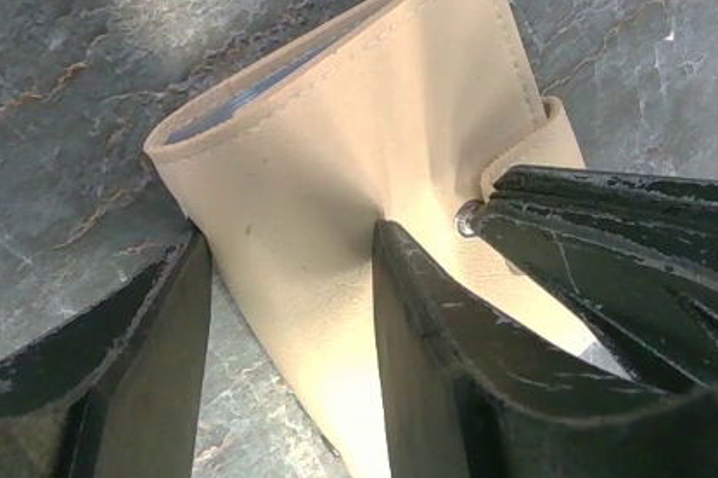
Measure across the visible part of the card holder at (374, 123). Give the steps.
Actual size ≈ 8.0 cm
Edges: (246, 320), (569, 127)
Apparent size = √((569 - 246)² + (320 - 127)²) = 376 px
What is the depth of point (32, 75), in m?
0.129
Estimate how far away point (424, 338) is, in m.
0.089
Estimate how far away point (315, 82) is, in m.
0.130
